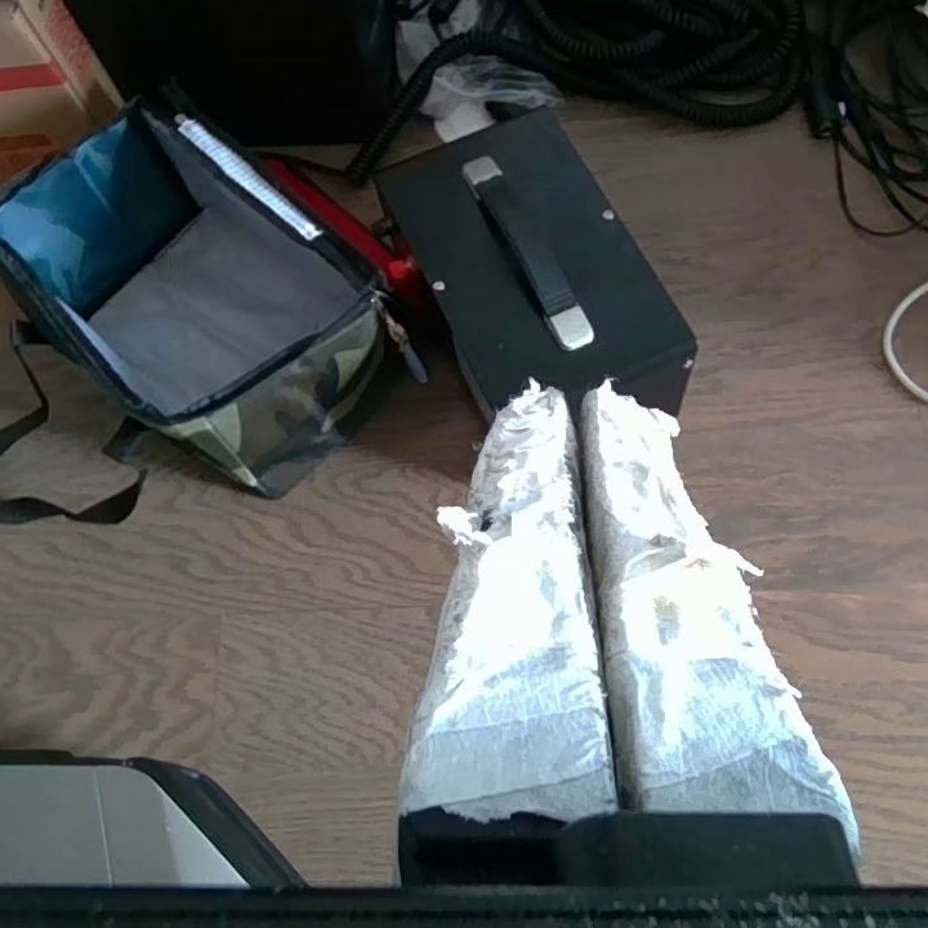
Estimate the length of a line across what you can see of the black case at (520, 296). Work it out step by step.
Actual size ~ 16.1 cm
Opposite edges: (451, 330), (633, 242)
Size in pixels = sqrt((633 - 451)**2 + (330 - 242)**2) = 202 px
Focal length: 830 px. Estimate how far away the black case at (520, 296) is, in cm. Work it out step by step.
Distance from the camera = focal length * actual size / size in pixels = 830 * 16.1 / 202 = 66.2 cm
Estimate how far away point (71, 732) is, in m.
0.694
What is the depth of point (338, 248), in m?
0.668
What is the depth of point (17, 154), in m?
0.827
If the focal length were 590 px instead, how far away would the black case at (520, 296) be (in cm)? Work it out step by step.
Distance from the camera = focal length * actual size / size in pixels = 590 * 16.1 / 202 = 47.0 cm
